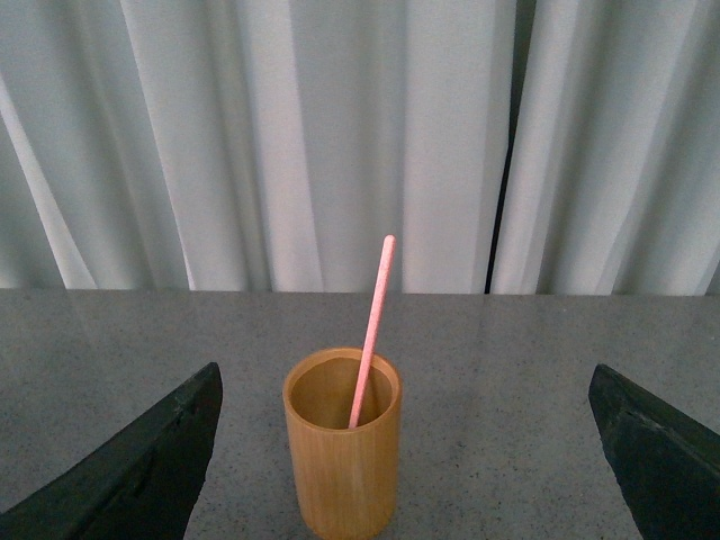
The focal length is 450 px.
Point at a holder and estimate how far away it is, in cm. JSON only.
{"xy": [340, 456], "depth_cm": 28.3}
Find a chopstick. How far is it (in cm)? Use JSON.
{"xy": [371, 329], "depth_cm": 32.4}
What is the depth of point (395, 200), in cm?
61.8
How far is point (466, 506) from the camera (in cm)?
36.2
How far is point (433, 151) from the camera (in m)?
0.544
